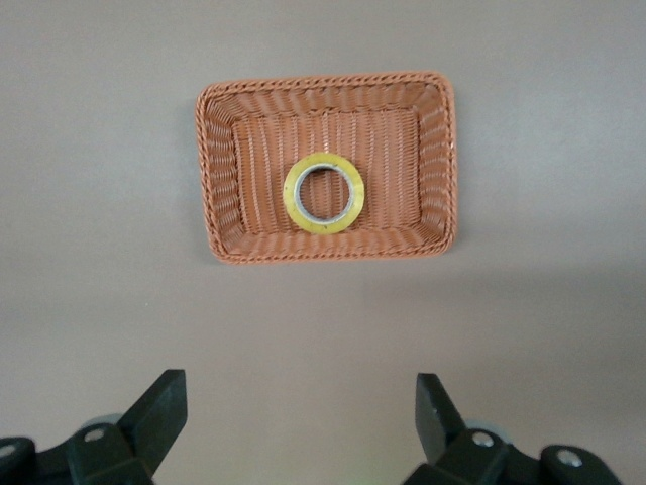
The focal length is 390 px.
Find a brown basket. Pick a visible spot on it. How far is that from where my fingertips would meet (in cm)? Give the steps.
Where the fingertips would meet: pixel (301, 395), depth ~ 16.4 cm
Brown basket: pixel (389, 121), depth ~ 57.6 cm
Forward = object depth - fingertip depth = 57.6 - 16.4 = 41.2 cm
Right of the fingertips ~ 10.3 cm
Down from the fingertips ~ -24.7 cm
Distance = sqrt(forward**2 + right**2 + down**2) = sqrt(41.2**2 + 10.3**2 + (-24.7)**2) = 49.1 cm
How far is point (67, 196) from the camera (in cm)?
60.6
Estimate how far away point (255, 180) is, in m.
0.591
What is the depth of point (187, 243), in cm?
61.3
